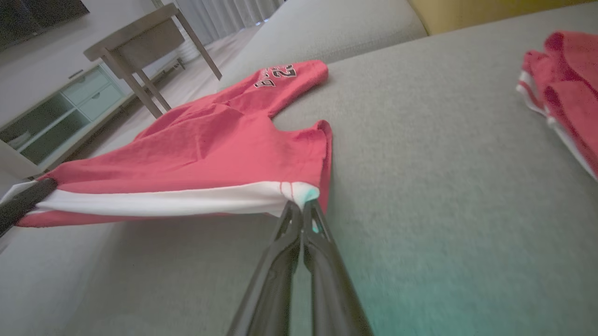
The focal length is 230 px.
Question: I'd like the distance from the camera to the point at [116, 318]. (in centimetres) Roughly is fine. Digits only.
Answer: 18

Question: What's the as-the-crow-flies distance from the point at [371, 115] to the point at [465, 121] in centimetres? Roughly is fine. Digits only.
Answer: 7

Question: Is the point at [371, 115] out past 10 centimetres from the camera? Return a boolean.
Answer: True

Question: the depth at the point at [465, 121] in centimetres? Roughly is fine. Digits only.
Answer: 17

